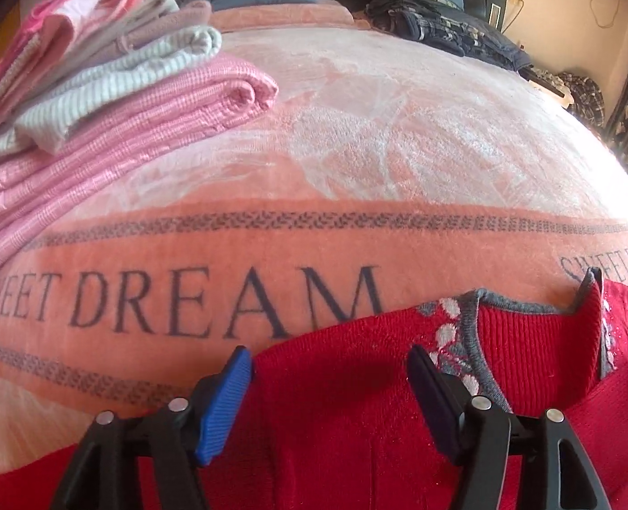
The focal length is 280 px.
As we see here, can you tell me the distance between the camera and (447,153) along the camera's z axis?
0.23 m

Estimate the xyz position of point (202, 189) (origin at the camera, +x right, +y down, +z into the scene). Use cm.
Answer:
(-8.3, -4.9, 18.9)

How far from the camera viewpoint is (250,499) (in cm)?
8.1

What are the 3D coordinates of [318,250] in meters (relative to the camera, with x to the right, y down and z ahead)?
(0.002, -0.003, 0.160)

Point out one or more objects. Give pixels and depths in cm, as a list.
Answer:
- bed blanket (374, 151): 22.2 cm
- red sweater (338, 455): 9.5 cm

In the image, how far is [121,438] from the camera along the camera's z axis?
0.174 feet

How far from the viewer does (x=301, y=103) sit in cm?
27.6

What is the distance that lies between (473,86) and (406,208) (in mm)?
467

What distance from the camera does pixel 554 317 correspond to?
0.13m

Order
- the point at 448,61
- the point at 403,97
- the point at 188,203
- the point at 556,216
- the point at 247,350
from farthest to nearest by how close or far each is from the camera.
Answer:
the point at 448,61, the point at 403,97, the point at 556,216, the point at 188,203, the point at 247,350

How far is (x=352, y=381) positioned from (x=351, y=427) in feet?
0.07

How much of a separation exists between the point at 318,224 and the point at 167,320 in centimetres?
10.7

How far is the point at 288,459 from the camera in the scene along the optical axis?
0.306 ft

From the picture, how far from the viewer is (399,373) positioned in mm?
116

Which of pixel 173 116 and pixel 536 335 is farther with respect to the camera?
pixel 173 116

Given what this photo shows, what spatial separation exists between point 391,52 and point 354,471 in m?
0.71

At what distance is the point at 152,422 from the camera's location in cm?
6.0
